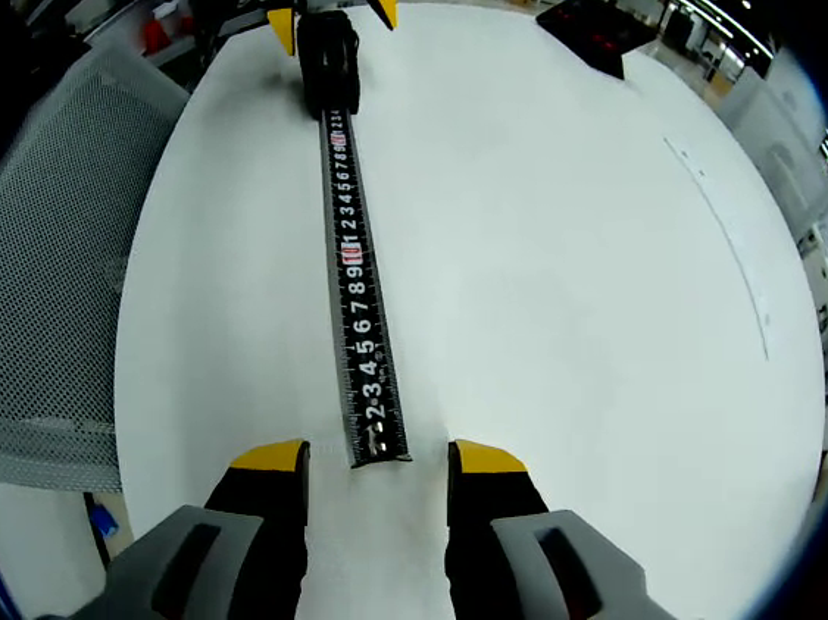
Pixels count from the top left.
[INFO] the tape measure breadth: 0.02 meters
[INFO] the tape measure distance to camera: 0.14 meters
